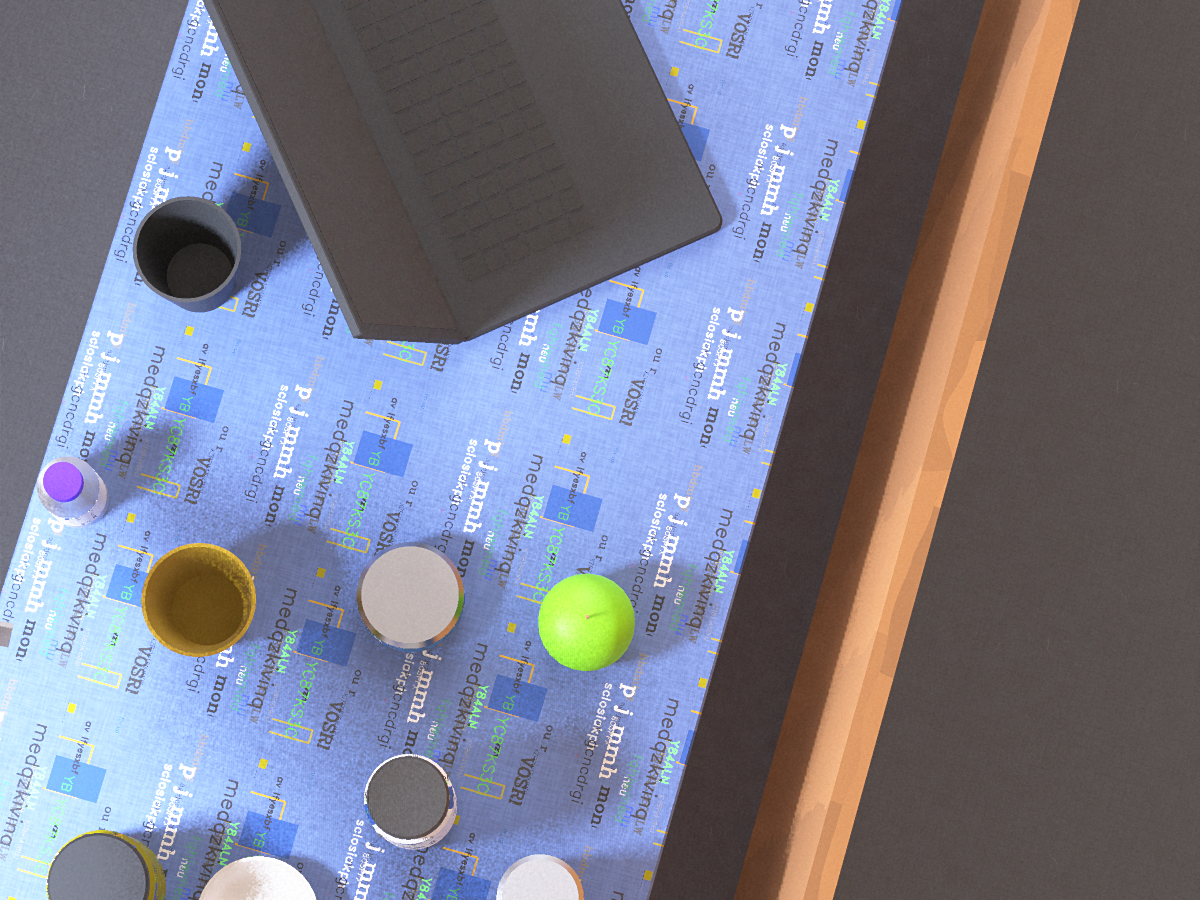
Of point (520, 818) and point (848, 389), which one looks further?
point (848, 389)

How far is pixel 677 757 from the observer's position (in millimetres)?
2789

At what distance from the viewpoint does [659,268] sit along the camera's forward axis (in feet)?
9.349

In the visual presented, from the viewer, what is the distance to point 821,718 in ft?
9.464

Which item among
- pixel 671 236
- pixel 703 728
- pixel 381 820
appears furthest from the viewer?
pixel 703 728

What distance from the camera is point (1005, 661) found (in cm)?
358.0

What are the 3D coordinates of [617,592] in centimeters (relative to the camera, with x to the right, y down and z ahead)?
(1.4, 11.2, 275.2)

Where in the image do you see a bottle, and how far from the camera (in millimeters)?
[72, 492], 2714 millimeters

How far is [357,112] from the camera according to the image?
284.1 cm

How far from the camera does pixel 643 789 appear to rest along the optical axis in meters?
2.784

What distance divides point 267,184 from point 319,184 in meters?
0.179

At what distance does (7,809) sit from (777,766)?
2.974ft

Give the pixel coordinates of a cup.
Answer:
[198,600]

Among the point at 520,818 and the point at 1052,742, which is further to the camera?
the point at 1052,742

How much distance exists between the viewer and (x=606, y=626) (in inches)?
107.69

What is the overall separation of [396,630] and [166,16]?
1123 mm

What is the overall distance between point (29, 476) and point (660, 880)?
0.765 meters

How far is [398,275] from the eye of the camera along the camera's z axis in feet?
9.030

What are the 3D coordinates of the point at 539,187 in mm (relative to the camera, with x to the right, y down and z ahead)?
(-49, -213, 2845)
